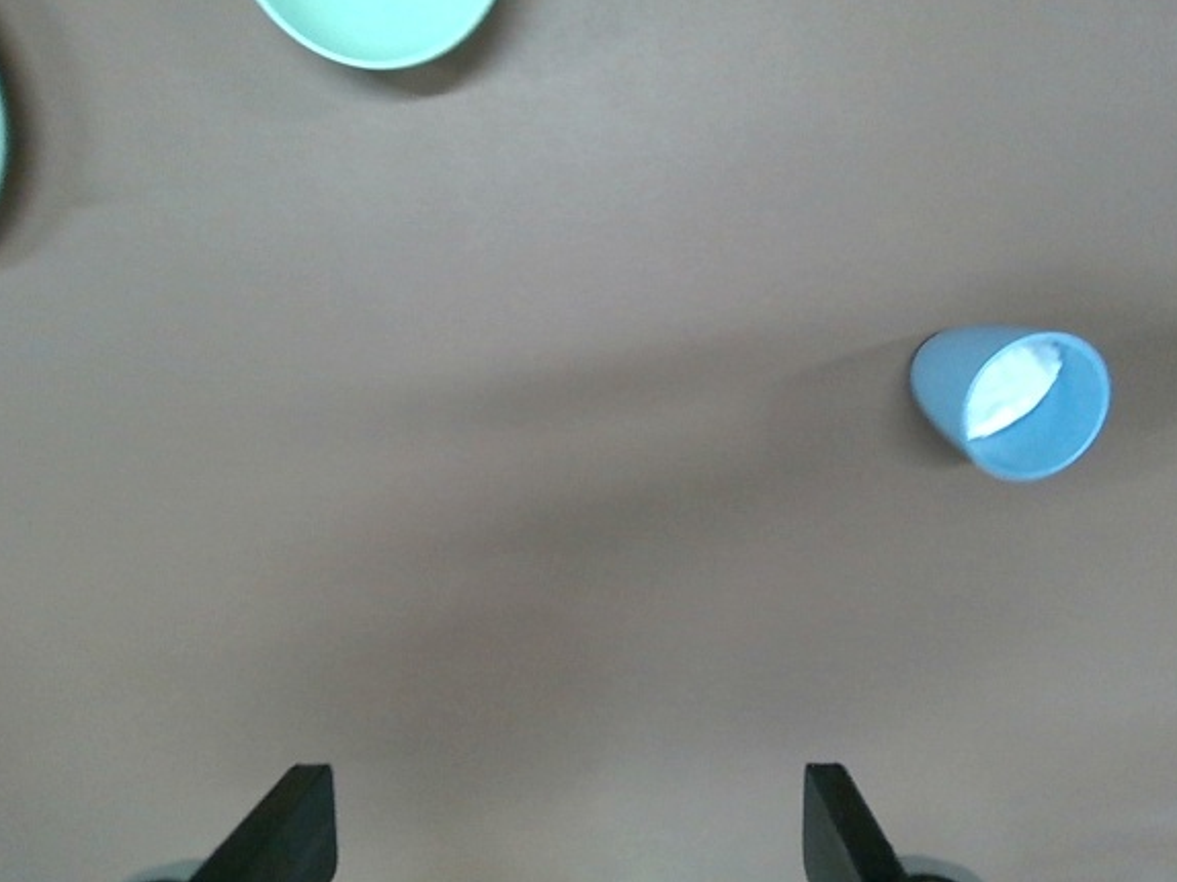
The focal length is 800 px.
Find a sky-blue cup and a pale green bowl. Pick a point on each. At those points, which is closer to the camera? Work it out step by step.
Sky-blue cup: pixel (1013, 394), depth ~ 48.2 cm
Pale green bowl: pixel (361, 21), depth ~ 40.9 cm
Depths: 40.9 < 48.2
Closer to the camera: pale green bowl
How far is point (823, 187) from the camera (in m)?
0.468
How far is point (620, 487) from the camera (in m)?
0.522
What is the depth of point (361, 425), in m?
0.499
